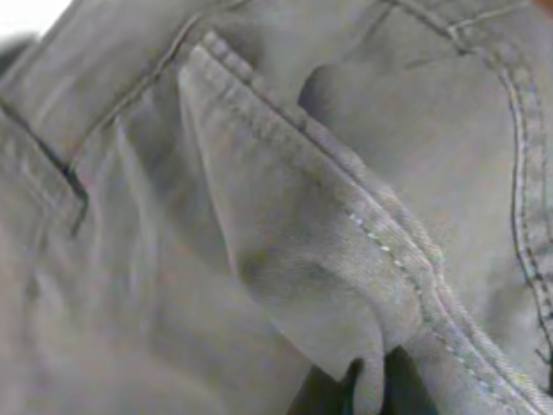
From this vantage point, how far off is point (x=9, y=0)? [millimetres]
331 millimetres
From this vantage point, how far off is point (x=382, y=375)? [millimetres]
79 millimetres
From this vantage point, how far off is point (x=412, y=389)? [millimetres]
75 millimetres
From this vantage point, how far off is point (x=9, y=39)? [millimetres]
352 millimetres
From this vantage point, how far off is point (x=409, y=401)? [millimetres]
72 millimetres
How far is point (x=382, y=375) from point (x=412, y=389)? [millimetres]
5 millimetres
